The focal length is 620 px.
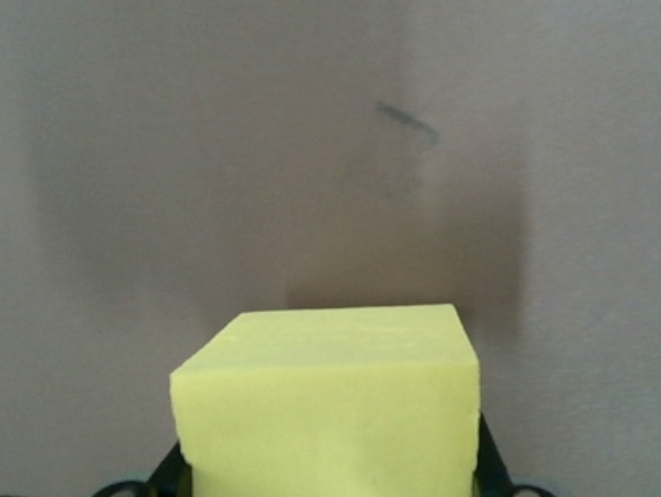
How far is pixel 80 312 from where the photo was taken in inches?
8.05

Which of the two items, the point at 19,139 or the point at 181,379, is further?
the point at 19,139

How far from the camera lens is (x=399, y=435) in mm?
121

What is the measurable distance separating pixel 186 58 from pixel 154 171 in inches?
1.39

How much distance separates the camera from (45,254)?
0.666ft

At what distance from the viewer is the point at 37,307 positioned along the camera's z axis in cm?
20.7

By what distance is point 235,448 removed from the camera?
12.6 cm

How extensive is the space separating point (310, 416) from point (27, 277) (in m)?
0.13

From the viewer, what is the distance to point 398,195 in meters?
0.18

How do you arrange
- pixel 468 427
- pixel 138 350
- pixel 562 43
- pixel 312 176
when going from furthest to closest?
pixel 138 350 → pixel 312 176 → pixel 562 43 → pixel 468 427

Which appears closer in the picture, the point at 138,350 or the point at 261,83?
the point at 261,83

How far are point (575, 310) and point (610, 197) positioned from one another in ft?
0.11

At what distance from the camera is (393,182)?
17.8 centimetres

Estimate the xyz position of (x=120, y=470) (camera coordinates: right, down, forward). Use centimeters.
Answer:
(-6.9, 7.3, 21.2)

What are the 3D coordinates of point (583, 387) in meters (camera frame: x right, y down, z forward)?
(0.075, 0.041, 0.178)

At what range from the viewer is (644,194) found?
16.5cm

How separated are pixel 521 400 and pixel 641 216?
6.4 centimetres
